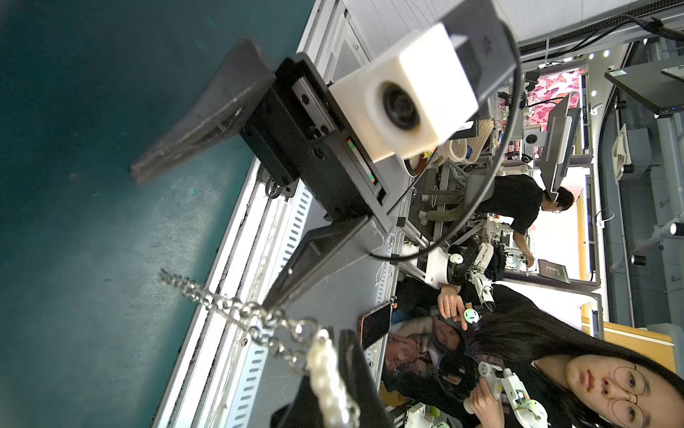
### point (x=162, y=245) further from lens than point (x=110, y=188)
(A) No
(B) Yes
(B)

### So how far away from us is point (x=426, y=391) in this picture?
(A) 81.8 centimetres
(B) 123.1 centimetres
(A)

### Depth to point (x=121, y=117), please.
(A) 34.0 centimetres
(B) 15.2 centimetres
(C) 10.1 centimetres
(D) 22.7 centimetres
(D)

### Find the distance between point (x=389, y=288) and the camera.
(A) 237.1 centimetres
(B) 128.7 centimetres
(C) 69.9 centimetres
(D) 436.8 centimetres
(C)

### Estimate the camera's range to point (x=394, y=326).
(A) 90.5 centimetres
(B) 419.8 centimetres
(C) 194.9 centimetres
(A)

